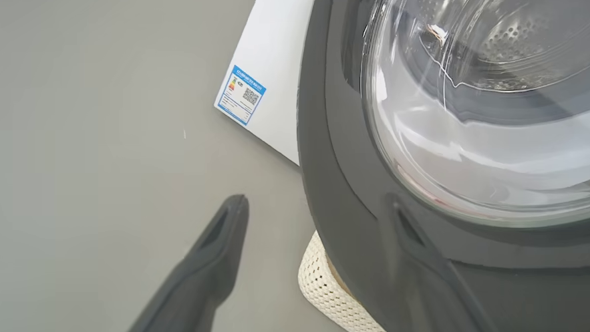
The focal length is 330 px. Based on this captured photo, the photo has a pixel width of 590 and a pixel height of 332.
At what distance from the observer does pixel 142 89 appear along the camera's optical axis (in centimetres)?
64.7

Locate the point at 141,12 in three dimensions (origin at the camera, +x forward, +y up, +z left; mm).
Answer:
(737, 351, 349)

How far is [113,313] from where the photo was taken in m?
0.447

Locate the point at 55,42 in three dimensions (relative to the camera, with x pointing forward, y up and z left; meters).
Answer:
(0.610, 0.233, 0.450)

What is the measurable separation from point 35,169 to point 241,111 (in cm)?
34.8

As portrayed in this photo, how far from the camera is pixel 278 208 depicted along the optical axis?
2.106ft

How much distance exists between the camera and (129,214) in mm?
522

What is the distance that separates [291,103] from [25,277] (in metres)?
0.459

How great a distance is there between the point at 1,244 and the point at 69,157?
5.99 inches

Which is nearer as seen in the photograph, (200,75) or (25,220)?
(25,220)

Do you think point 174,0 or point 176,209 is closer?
point 176,209

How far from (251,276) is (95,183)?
0.288 metres

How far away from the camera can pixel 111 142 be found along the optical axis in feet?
1.871

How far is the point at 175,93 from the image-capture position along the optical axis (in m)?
0.677

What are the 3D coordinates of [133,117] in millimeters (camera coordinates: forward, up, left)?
(612, 91, 297)

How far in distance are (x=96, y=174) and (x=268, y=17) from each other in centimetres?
37.0

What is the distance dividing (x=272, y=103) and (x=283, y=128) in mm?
59

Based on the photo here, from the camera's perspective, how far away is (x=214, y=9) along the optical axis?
82.9 centimetres

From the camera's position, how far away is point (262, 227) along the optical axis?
60.8 centimetres

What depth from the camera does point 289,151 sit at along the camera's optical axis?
0.685 meters
